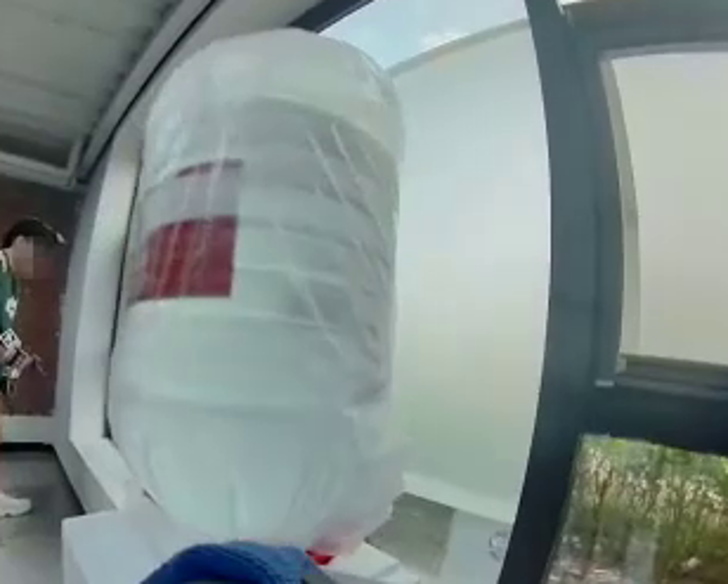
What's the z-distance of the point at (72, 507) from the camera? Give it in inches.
55.7 inches
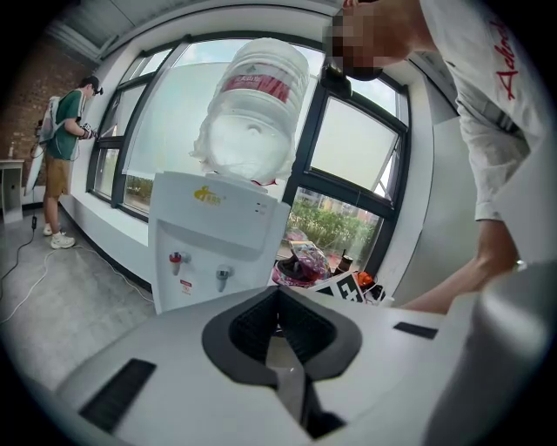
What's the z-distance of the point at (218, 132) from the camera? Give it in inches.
9.6 inches
